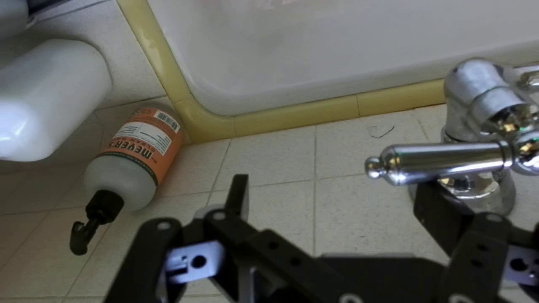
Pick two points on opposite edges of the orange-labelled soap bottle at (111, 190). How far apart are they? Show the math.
True size ≈ 17.1 cm
Endpoints: (69, 240), (176, 116)
Apparent size = √((176 - 69)² + (240 - 116)²) = 164 px
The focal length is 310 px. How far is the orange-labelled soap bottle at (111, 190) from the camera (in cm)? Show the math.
Depth = focal length × true size / apparent size = 310 × 17.1 / 164 = 32.3 cm
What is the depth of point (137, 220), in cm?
32.0
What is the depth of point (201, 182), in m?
0.341
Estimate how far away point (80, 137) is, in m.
0.422
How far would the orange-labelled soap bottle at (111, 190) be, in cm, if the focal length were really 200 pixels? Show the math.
Depth = focal length × true size / apparent size = 200 × 17.1 / 164 = 20.9 cm
